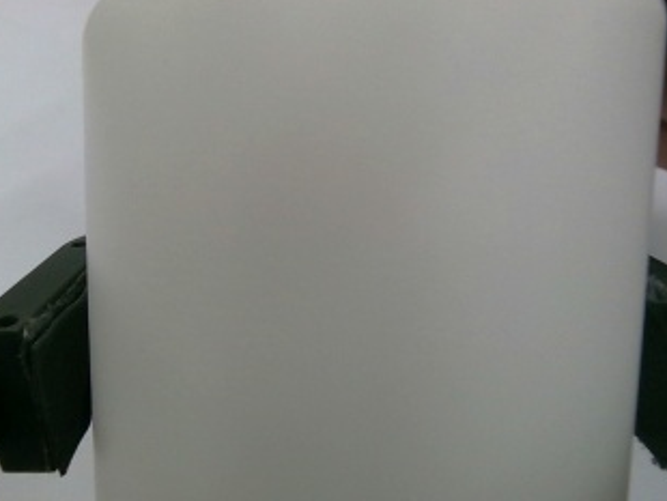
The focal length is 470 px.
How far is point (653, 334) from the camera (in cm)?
7.2
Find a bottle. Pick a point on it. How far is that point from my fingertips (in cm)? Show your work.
Where the fingertips would meet: pixel (329, 251), depth ≈ 11.2 cm
Bottle: pixel (371, 233), depth ≈ 5.8 cm
Forward = object depth − fingertip depth = 5.8 − 11.2 = -5.4 cm
Right of the fingertips ≈ 0.0 cm
Down from the fingertips ≈ -0.3 cm
Distance = √(forward² + right² + down²) = √((-5.4)² + 0.0² + (-0.3)²) = 5.4 cm
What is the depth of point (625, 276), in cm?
6.1
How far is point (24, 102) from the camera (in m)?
0.267
